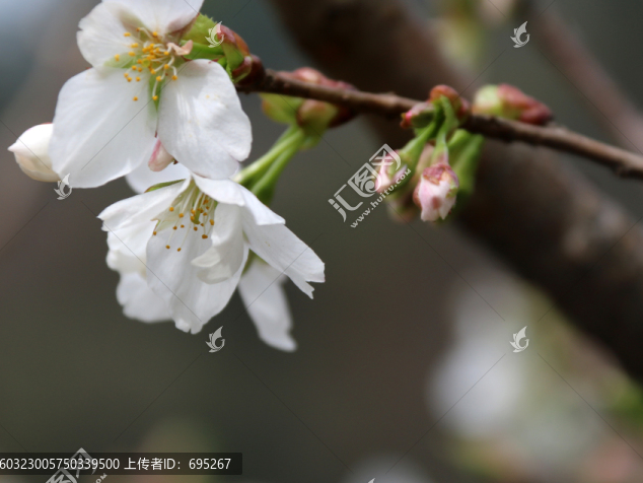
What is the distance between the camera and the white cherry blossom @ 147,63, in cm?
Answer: Approximately 9.3 cm
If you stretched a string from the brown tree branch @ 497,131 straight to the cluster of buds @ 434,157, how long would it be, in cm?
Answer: Approximately 1.1 cm
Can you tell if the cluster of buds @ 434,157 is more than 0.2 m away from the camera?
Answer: No
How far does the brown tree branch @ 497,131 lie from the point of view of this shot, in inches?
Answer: Approximately 3.8 in
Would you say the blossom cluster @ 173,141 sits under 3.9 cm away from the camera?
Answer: No
